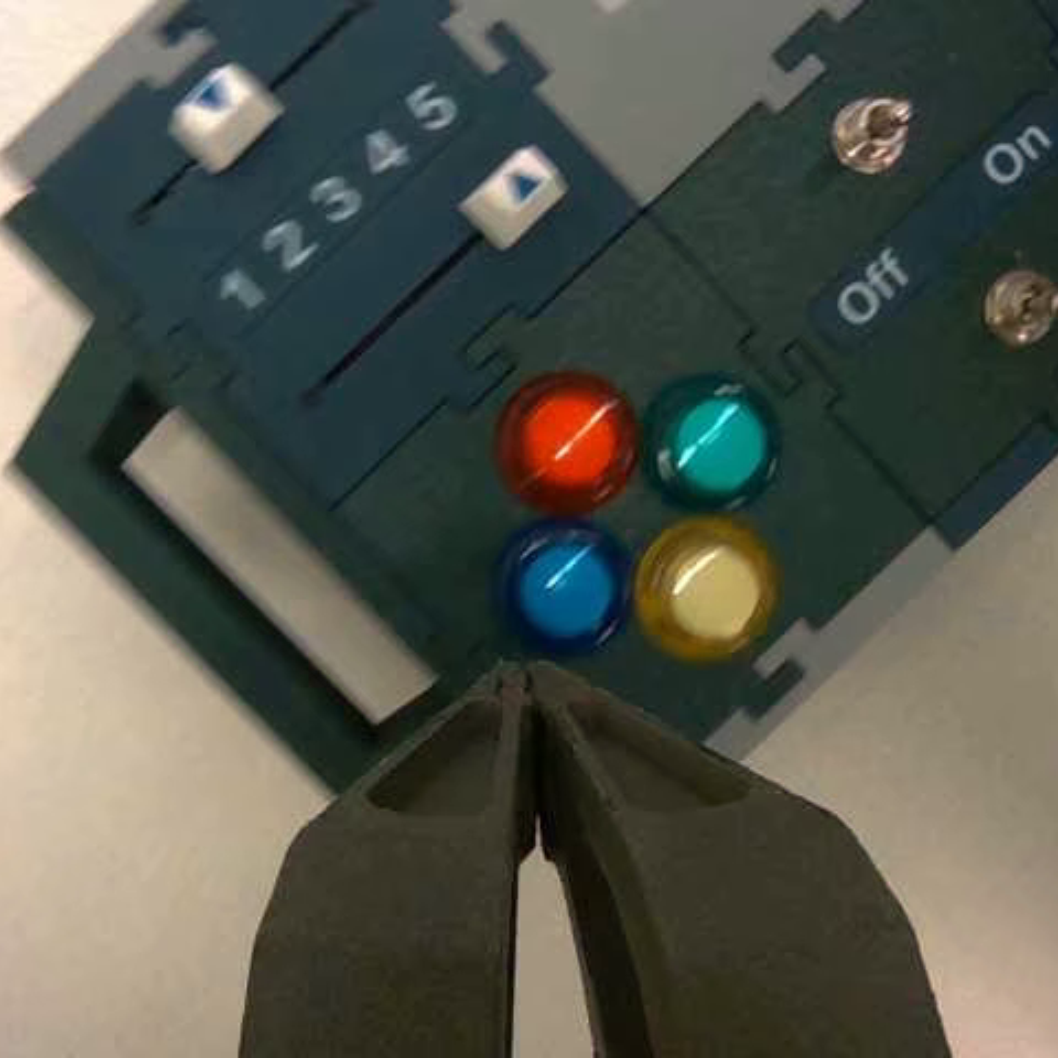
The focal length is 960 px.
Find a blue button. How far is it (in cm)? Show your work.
Pixel: (565, 587)
Endpoints: (501, 587), (627, 587)
Size in the image = 627 − 501 = 126 px
True size ≈ 2.8 cm
Depth = focal length × true size / size in the image = 960 × 2.8 / 126 = 21.3 cm
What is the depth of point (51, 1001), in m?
0.311
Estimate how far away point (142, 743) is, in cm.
30.7
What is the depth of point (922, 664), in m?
0.314
